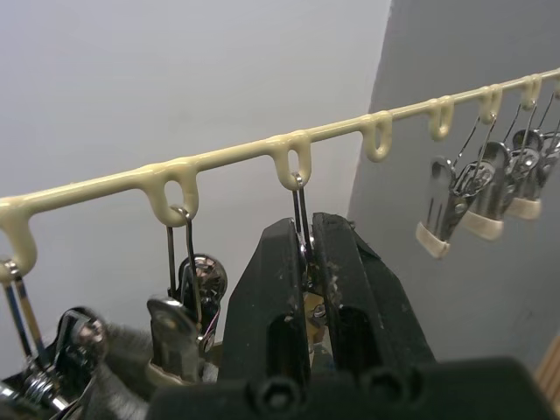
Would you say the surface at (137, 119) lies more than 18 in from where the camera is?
yep
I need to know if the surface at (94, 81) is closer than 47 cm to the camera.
nope
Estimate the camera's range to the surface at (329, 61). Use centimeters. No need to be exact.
79 cm
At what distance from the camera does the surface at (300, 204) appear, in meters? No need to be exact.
0.13 m
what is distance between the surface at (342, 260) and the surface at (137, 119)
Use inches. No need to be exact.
27 in
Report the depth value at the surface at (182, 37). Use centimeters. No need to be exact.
65 cm
